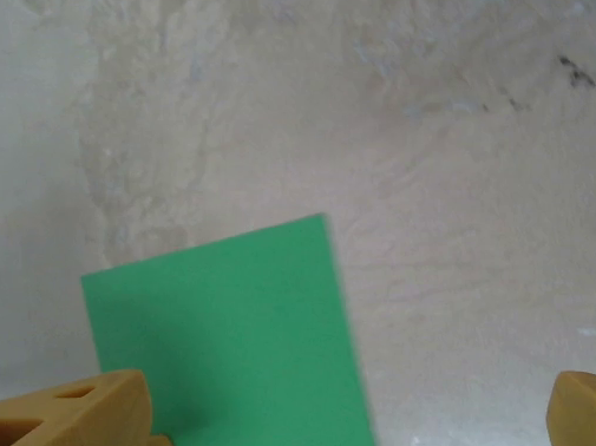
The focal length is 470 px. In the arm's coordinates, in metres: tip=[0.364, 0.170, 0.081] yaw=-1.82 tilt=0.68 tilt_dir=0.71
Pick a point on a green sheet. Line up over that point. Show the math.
Green sheet: at (234, 328)
Going straight down, the gripper lands at: (467, 312)
Error right in the picture ≈ -0.110 m
Error up in the picture ≈ -0.026 m
Picture right, in the arm's axes = (cos(yaw), sin(yaw)) = (cos(-1.82), sin(-1.82)) = (-0.247, -0.969)
Picture up, in the arm's axes = (-sin(yaw), cos(yaw)) = (0.969, -0.247)
Move = error right · picture right + error up · picture up = -0.110 · (-0.247, -0.969) + (-0.026) · (0.969, -0.247) = (0.002, 0.113) m
New position = tip + move = (0.364, 0.170) + (0.002, 0.113) = (0.366, 0.283) m
Length of the move = √(0.002² + 0.113²) = 0.113 m
Lined up to begin with (within 0.02 m)? 0.113 ≥ 0.02, so no
